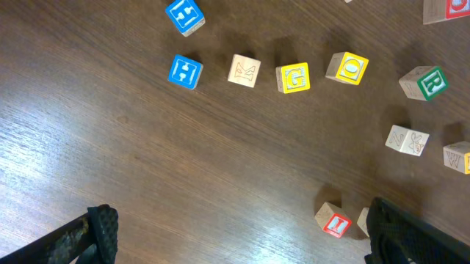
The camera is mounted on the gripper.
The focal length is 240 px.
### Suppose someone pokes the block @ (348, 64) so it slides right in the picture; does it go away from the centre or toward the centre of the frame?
away from the centre

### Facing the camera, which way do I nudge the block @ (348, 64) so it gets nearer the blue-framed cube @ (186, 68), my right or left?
right

